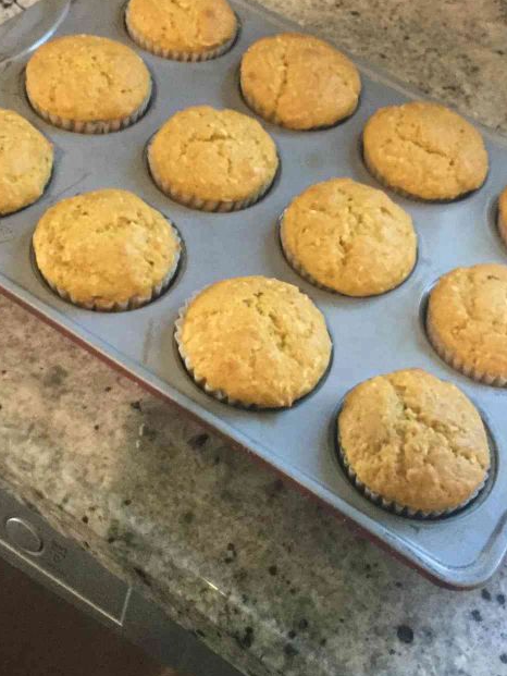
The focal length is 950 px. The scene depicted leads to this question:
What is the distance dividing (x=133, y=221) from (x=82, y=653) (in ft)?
1.14

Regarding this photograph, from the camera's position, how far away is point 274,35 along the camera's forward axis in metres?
0.82

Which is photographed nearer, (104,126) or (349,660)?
(349,660)

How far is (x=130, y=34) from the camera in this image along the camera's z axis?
0.82m

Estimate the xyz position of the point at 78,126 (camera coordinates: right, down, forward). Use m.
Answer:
(-0.14, -0.17, 0.75)

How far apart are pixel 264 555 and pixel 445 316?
21cm

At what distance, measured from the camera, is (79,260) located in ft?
2.11

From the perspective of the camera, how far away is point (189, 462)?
0.64m

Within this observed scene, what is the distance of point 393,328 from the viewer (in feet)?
2.21

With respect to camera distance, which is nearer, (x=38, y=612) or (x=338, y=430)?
(x=338, y=430)

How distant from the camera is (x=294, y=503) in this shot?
0.63 meters

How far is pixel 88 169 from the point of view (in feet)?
2.38

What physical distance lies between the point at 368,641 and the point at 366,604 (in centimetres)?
2

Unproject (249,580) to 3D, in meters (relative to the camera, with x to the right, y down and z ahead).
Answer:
(0.00, 0.15, 0.60)

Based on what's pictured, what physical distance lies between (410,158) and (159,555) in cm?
36

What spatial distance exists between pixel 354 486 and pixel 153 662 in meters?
0.24

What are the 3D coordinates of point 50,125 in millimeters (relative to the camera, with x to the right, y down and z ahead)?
(-162, -169, 749)

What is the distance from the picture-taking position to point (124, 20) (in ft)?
2.71

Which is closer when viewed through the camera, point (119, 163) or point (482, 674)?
point (482, 674)

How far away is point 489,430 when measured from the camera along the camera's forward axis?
0.62 meters

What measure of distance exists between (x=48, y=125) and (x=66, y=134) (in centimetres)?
2
